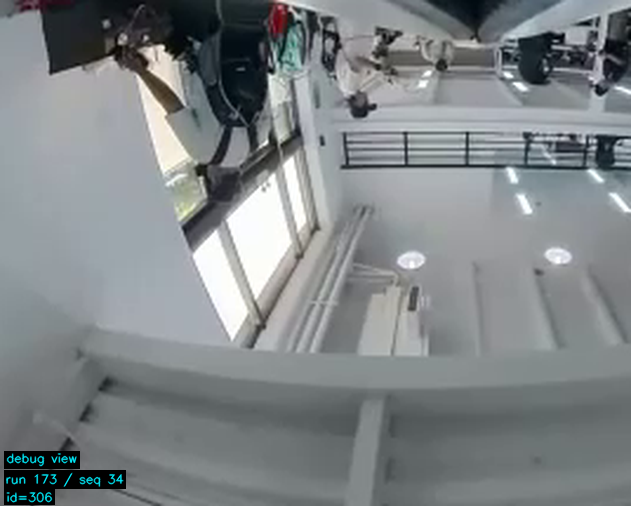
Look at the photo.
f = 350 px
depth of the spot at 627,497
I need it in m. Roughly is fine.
1.0

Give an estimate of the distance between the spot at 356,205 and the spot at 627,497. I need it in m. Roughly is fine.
6.9

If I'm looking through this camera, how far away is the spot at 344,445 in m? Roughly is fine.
1.8

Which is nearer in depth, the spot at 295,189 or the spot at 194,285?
spot at 194,285

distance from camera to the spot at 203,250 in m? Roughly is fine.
4.3

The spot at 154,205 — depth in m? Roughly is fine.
3.1

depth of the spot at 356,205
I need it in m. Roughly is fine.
7.6

